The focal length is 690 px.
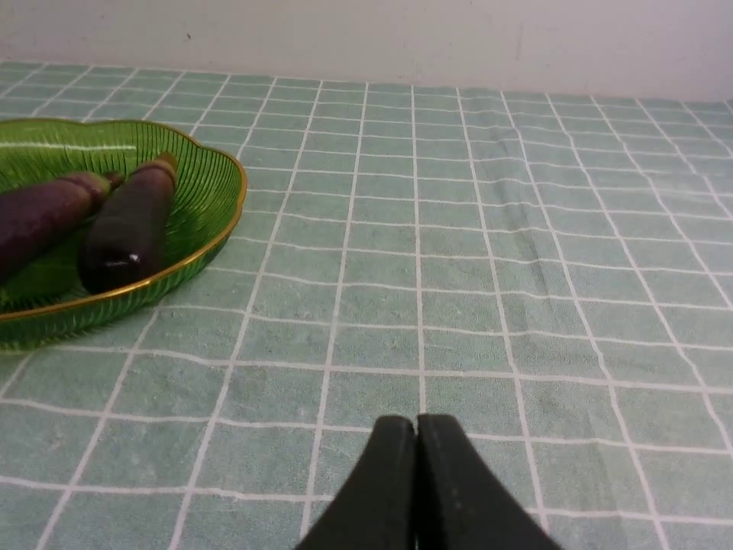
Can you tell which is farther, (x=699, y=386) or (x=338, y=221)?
(x=338, y=221)

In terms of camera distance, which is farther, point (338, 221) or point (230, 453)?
point (338, 221)

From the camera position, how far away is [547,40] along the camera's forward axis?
71.9 centimetres

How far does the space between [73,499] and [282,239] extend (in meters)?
0.219

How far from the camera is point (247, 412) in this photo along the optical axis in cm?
32.4

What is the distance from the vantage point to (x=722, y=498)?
0.961 feet

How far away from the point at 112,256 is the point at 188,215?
11.6 centimetres

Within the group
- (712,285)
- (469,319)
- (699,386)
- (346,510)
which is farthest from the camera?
(712,285)

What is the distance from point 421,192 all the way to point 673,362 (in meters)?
0.232

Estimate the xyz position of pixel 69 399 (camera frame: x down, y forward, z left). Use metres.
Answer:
(0.057, 0.323, 0.136)

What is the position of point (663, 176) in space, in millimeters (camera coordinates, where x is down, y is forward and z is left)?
(-83, 576, -249)

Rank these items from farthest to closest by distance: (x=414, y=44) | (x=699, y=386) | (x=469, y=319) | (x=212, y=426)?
(x=414, y=44) → (x=469, y=319) → (x=699, y=386) → (x=212, y=426)

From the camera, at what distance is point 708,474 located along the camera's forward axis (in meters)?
0.303

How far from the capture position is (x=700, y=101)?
2.439 ft

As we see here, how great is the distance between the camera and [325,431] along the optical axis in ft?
1.033

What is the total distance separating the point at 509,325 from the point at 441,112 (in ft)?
1.131

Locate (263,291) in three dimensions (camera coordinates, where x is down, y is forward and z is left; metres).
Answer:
(0.010, 0.405, 0.060)

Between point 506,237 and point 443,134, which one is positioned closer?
point 506,237

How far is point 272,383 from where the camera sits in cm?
34.1

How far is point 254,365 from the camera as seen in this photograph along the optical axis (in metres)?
0.351

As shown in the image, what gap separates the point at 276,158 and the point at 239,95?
15.2 cm

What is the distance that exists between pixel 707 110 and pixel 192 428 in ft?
2.108

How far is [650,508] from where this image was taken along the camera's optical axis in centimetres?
28.6
